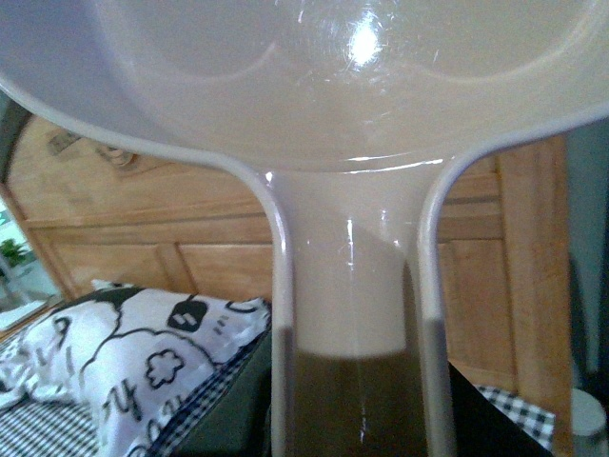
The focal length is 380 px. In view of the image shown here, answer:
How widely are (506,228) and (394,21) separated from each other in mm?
359

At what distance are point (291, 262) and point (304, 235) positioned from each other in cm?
1.3

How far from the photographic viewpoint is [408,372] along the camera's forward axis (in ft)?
0.27

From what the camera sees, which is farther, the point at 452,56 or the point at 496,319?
the point at 496,319

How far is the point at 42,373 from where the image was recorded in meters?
0.77

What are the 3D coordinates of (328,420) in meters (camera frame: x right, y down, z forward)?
(0.005, 0.039, 0.079)

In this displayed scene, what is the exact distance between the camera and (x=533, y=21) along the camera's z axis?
13.6 centimetres

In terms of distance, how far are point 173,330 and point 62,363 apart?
25.3cm

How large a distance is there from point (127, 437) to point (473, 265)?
521 mm

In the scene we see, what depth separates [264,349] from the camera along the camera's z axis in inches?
3.25

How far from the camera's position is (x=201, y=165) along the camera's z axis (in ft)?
0.29

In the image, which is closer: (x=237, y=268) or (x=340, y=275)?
(x=340, y=275)

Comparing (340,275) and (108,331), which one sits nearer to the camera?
(340,275)

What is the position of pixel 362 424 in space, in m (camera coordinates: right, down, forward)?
(0.012, 0.040, 0.080)

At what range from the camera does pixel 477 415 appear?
64 mm

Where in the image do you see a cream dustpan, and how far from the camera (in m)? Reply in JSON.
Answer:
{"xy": [324, 86], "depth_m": 0.143}

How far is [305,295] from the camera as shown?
85mm

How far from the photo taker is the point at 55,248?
3.495ft
